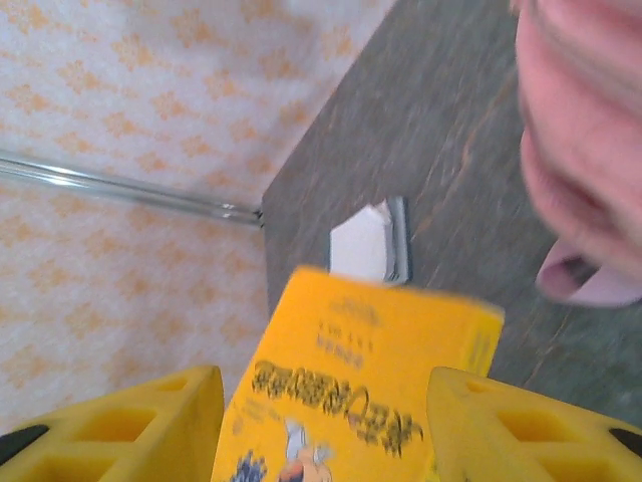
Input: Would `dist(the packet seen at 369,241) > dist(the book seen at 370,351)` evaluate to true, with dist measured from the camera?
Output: Yes
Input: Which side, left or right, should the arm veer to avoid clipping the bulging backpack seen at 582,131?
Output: Left
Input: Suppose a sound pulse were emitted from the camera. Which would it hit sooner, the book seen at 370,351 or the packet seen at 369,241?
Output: The book
